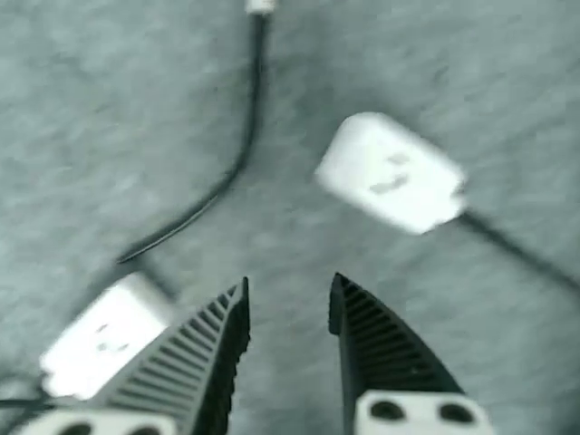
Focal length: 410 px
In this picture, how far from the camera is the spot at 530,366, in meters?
Its depth is about 0.191 meters.
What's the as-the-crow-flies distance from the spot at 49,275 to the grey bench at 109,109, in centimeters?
Somewhere around 8.0 centimeters.
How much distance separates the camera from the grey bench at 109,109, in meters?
Estimated at 0.174 meters.
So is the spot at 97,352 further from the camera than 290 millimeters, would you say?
no
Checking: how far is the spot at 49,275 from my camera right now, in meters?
The spot at 49,275 sits about 0.186 meters away.
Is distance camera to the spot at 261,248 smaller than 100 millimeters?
no
